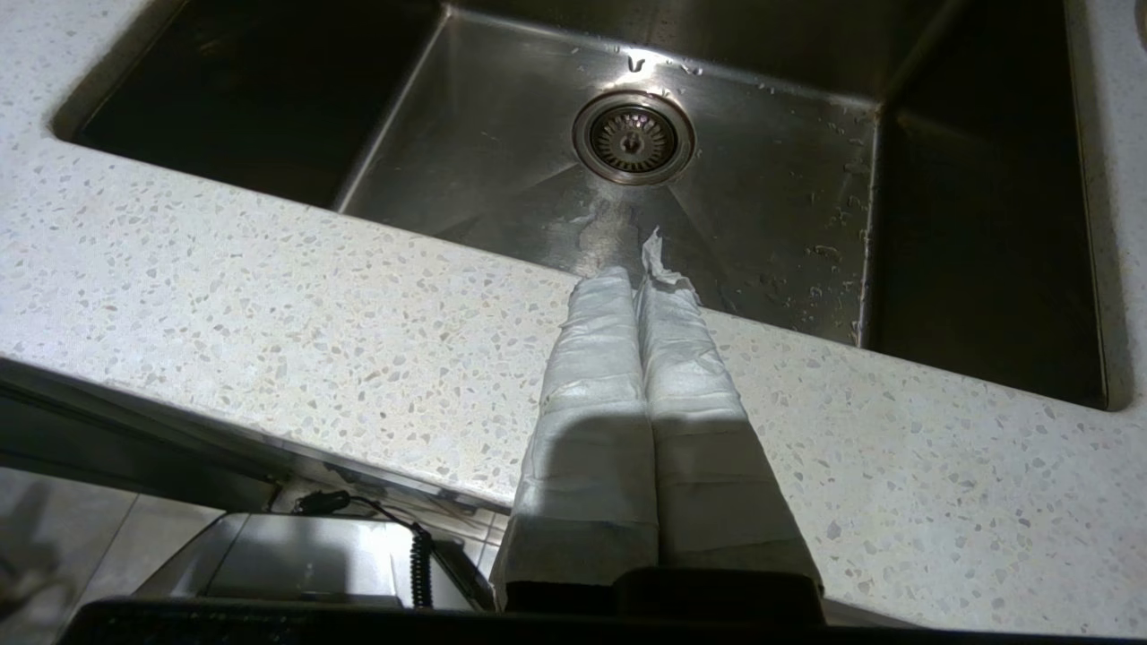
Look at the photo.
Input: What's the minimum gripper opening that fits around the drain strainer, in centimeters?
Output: roughly 11.8 cm
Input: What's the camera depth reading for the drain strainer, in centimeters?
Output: 58.3 cm.
